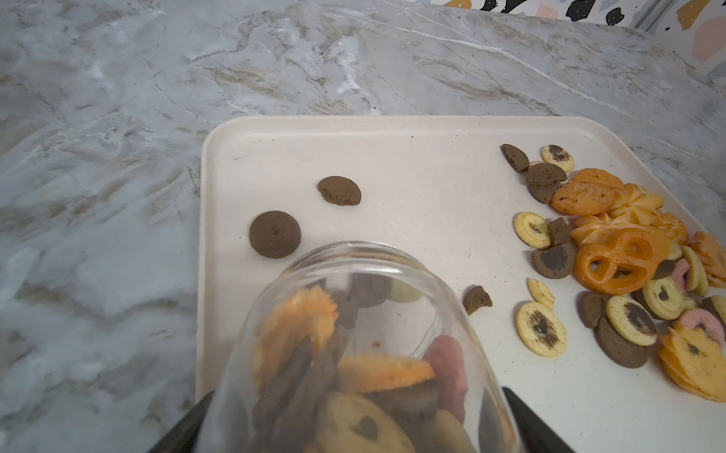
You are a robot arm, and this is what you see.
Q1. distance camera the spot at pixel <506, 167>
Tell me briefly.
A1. Looking through the camera, the spot at pixel <506, 167> is about 253 millimetres away.

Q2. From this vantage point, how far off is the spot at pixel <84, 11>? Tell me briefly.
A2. Looking through the camera, the spot at pixel <84, 11> is about 263 millimetres away.

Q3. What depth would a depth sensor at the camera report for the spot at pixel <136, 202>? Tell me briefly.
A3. The spot at pixel <136, 202> is at a depth of 170 millimetres.

